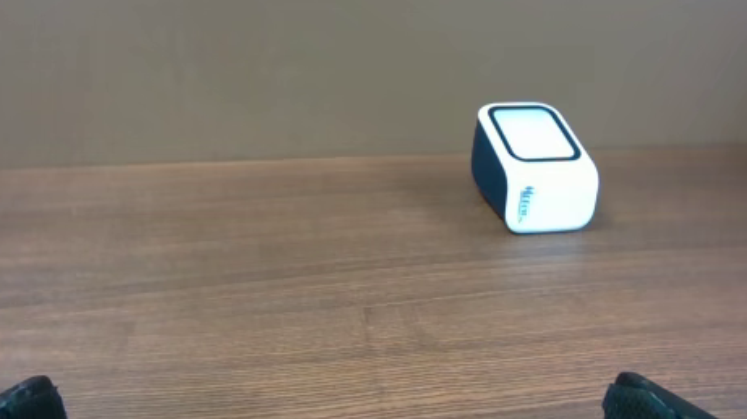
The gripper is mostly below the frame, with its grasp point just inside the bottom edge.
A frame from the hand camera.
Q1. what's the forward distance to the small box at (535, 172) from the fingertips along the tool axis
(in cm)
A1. 36.3 cm

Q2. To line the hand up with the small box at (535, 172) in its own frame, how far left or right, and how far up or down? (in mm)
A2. Right 174 mm and down 94 mm

